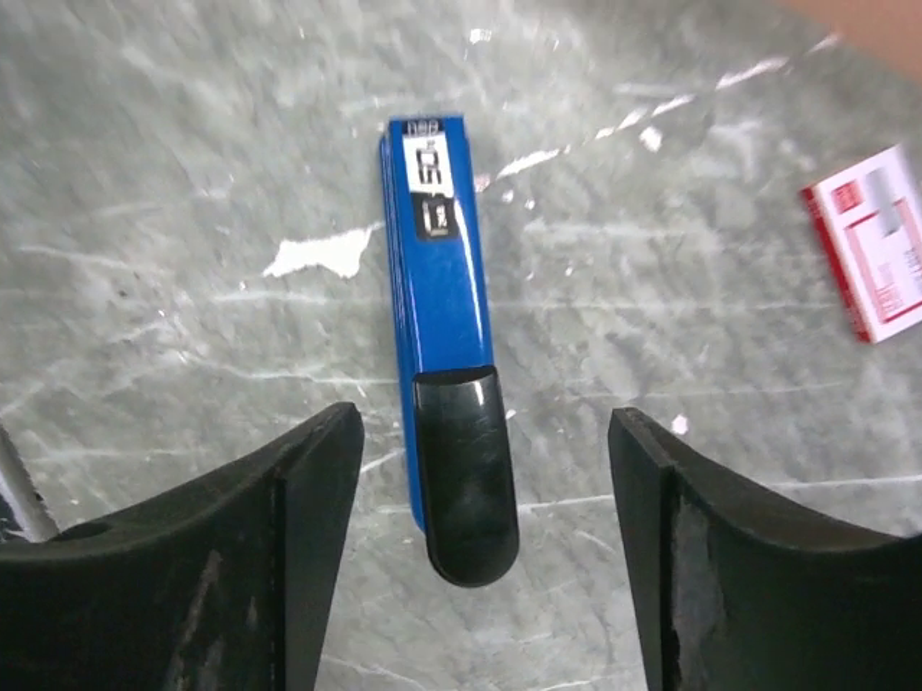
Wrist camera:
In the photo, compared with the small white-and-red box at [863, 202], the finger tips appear lower.
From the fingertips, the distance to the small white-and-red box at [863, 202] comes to 7.4 in.
